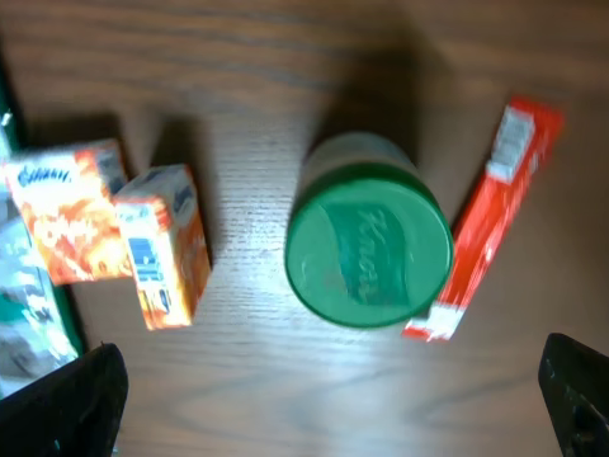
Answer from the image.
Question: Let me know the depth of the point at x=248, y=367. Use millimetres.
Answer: Around 293 mm

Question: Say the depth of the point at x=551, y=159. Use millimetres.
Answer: Around 219 mm

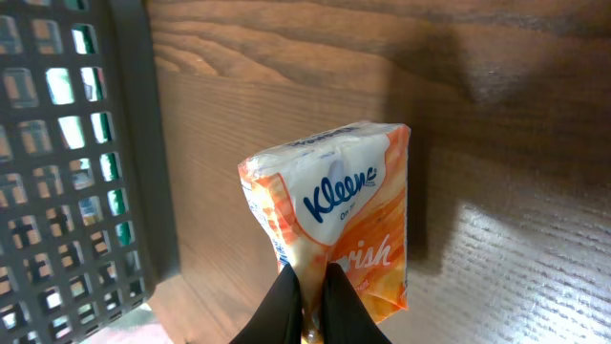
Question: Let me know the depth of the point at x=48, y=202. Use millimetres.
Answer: Around 248 mm

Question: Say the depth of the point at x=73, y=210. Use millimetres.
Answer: Around 263 mm

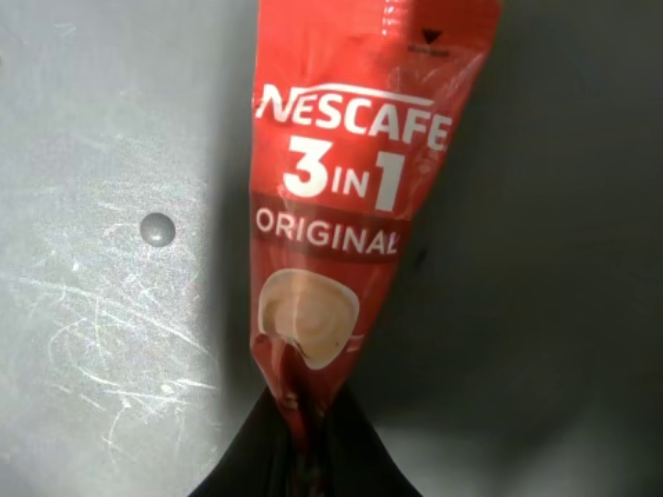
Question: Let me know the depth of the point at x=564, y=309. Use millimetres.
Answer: Around 98 mm

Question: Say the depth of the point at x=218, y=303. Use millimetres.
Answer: Around 95 mm

